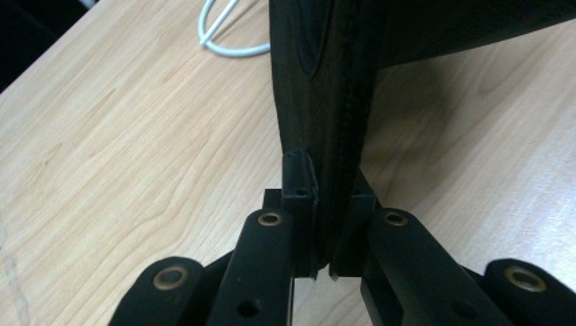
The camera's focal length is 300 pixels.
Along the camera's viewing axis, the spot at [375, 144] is 17 cm out.
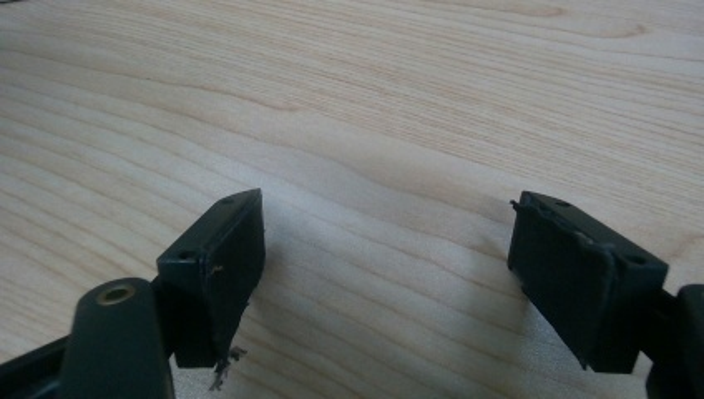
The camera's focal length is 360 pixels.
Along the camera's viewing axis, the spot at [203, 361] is 7 cm out.
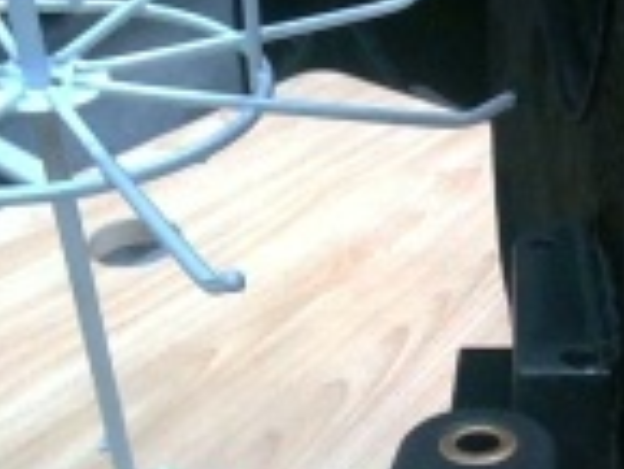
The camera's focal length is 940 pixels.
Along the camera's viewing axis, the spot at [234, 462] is 41 cm out.
